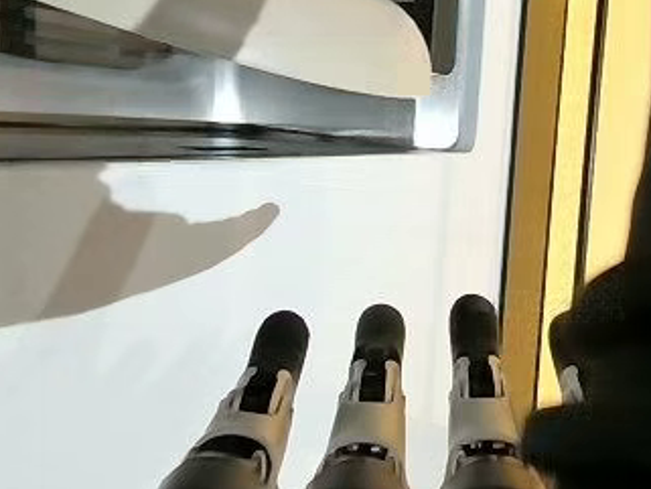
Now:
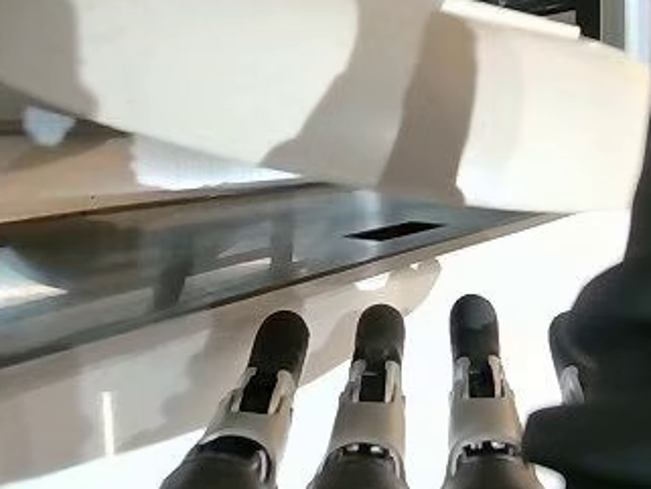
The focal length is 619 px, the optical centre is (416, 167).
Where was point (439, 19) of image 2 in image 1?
out of view
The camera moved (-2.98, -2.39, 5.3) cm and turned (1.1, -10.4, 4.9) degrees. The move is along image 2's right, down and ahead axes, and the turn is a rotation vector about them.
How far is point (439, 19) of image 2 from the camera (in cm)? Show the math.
In image 1: out of view, so can't triangulate
Depth by eye ≈ 11.0 cm
